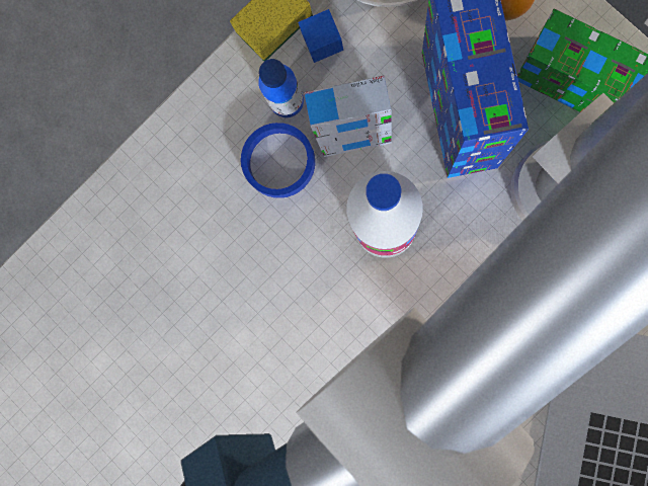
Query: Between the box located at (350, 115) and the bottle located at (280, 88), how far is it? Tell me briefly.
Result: approx 115 millimetres
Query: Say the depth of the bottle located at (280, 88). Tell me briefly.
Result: 842 millimetres or so.
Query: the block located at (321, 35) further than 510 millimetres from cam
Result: yes
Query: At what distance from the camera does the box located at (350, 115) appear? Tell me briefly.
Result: Maybe 769 millimetres.
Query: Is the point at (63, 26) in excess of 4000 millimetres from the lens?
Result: no
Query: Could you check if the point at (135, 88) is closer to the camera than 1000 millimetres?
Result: no
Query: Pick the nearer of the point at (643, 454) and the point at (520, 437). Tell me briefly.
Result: The point at (520, 437).
